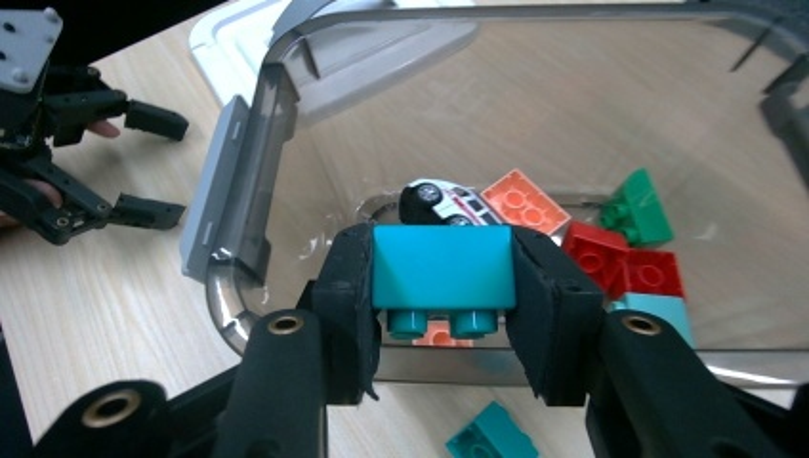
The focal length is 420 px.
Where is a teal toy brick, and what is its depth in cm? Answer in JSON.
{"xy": [441, 271], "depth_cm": 8.6}
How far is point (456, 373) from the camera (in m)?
0.119
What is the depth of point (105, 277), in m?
0.279
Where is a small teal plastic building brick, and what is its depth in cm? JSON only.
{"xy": [632, 214], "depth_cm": 24.4}
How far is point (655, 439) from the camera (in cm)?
5.0
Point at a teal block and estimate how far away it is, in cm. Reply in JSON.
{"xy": [655, 300], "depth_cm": 21.8}
